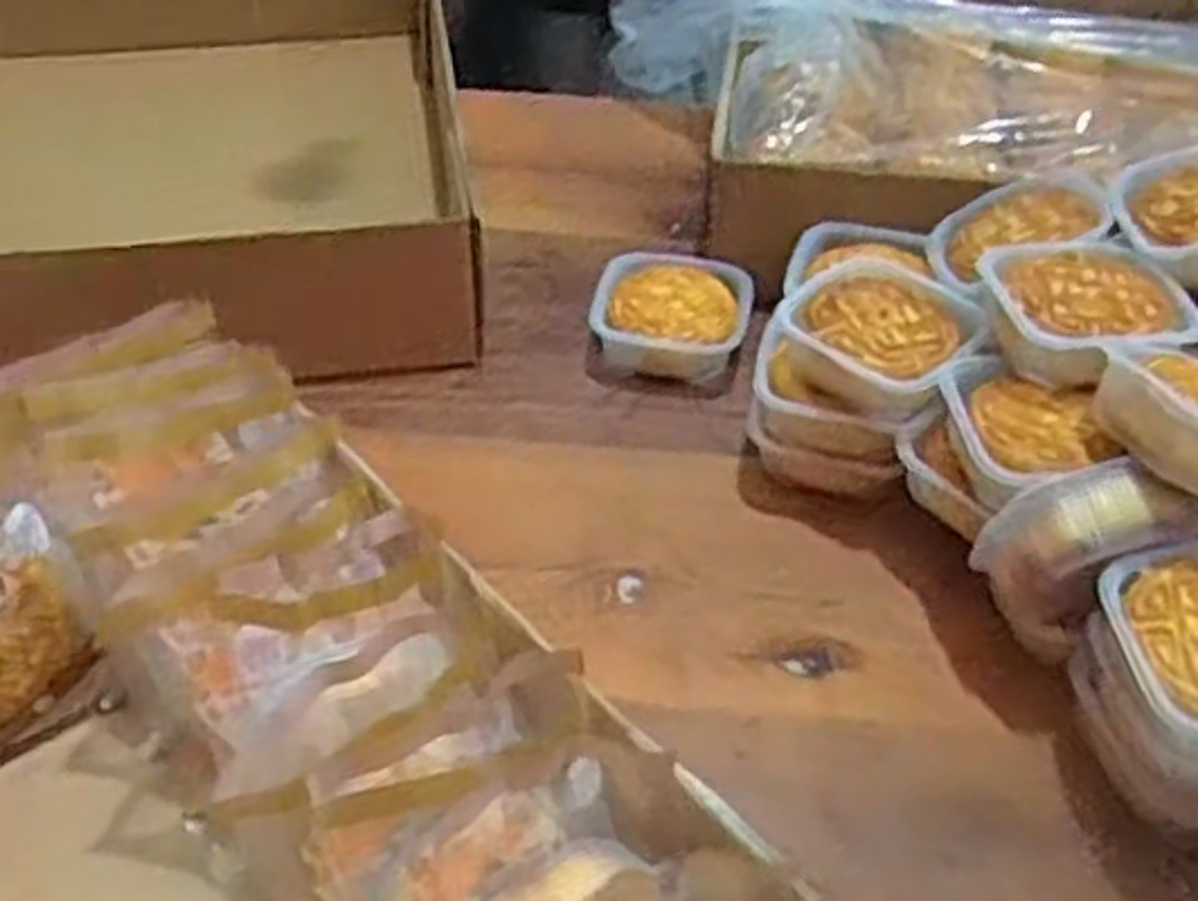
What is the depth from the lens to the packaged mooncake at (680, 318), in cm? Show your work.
Opposite edges: (587, 318), (750, 318)
Actual size across the line of sight ≈ 8.7 cm
Size in the image = 750 - 587 = 163 px
Focal length ≈ 1270 px
Distance from the camera = focal length * actual size / size in the image = 1270 * 8.7 / 163 = 67.8 cm
